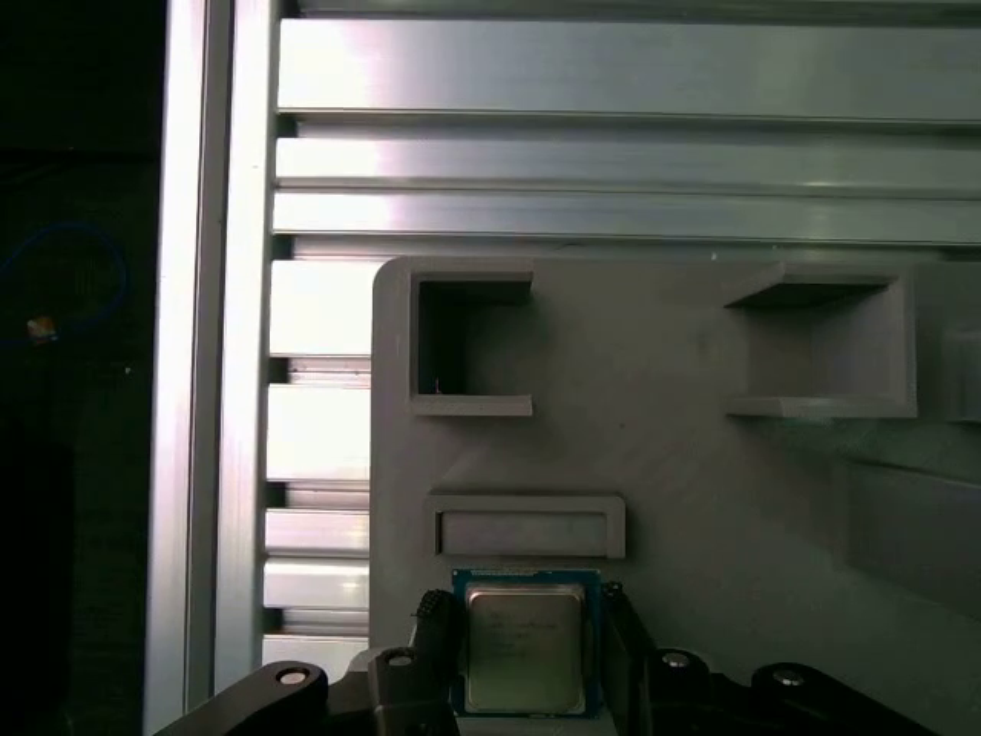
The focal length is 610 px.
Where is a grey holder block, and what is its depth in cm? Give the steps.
Position in the image: (830, 328)
Endpoints: (747, 341), (914, 341)
Size in the image = 914 - 747 = 167 px
Actual size ~ 4.6 cm
Depth = focal length * actual size / size in the image = 610 * 4.6 / 167 = 16.8 cm
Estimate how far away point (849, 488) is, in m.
0.18
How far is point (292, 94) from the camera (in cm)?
19.6
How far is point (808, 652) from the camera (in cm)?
18.3
